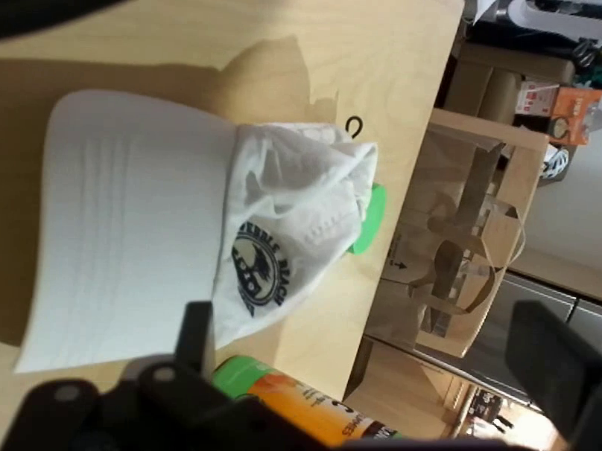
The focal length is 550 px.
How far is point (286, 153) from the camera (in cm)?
27.5
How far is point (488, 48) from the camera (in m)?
3.09
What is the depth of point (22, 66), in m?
0.18
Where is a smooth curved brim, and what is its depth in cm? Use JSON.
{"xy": [137, 151], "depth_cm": 19.7}
